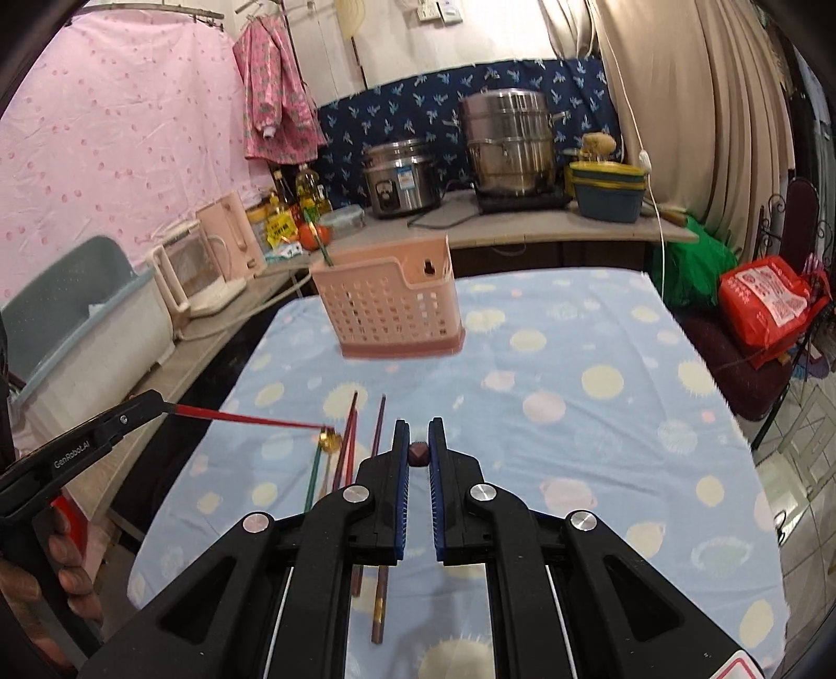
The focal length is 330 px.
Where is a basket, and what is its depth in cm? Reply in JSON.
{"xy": [390, 308], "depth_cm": 41.9}
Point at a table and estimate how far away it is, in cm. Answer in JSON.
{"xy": [601, 335], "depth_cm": 40.0}
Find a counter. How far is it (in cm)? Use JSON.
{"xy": [523, 225], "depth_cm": 76.0}
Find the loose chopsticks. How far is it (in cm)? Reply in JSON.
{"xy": [379, 423], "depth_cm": 36.6}
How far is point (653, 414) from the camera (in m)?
0.28
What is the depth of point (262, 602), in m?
0.04
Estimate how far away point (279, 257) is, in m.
0.86
